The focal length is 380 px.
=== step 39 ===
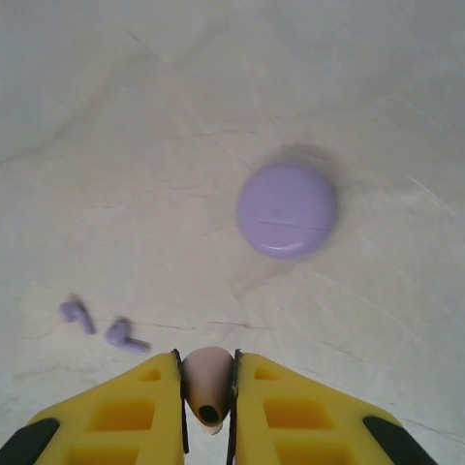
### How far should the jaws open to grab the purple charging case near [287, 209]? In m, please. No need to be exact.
0.05 m.

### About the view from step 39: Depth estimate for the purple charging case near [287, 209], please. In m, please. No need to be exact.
0.18 m.

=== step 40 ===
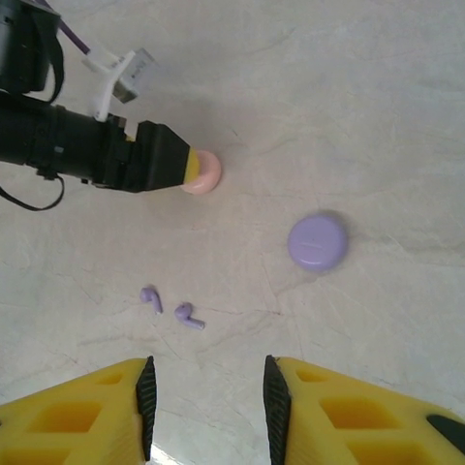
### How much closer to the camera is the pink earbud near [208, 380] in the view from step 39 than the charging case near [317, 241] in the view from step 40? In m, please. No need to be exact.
0.24 m.

